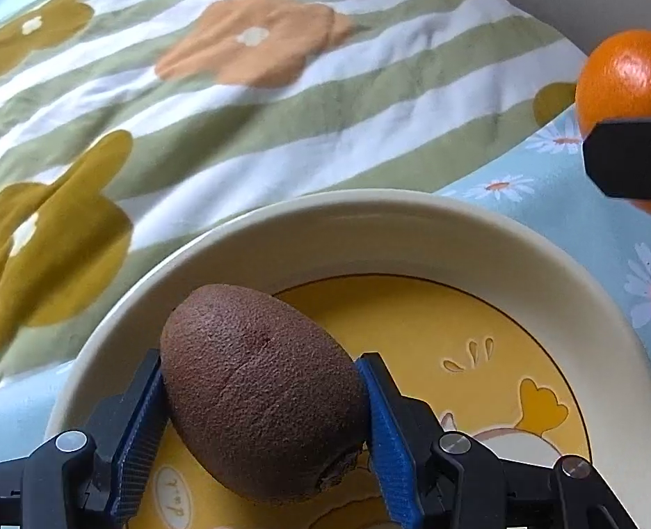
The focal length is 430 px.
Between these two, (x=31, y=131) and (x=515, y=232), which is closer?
(x=515, y=232)

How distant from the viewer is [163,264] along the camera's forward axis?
127 mm

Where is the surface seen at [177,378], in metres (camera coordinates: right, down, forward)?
(-0.035, 0.027, 0.095)

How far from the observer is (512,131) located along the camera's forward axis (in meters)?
0.453

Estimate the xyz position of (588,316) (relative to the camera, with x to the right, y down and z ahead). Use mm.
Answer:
(93, 18, 129)

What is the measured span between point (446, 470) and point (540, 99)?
0.534 m

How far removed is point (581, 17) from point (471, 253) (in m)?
0.814

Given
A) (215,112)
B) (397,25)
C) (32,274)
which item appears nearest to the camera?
(32,274)

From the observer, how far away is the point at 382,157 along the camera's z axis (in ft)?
1.463

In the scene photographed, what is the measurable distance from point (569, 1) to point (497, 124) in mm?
479

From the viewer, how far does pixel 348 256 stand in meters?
0.151

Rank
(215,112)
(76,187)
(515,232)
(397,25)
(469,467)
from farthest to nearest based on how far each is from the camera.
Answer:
(397,25) > (215,112) > (76,187) > (515,232) > (469,467)

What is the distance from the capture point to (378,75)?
50.7 centimetres

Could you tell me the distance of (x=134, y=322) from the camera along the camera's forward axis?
12.1 centimetres

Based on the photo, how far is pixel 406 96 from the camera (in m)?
0.489

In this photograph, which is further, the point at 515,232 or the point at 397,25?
the point at 397,25

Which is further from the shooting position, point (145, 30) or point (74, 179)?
point (145, 30)

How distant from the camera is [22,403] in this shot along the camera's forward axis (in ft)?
0.445

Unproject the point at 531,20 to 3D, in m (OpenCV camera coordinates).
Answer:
(0.347, -0.380, 0.551)

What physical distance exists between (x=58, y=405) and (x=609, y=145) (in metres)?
0.161

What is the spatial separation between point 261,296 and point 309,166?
1.135 feet

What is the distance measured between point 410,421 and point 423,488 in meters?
0.018

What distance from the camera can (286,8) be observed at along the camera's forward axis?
58.0cm
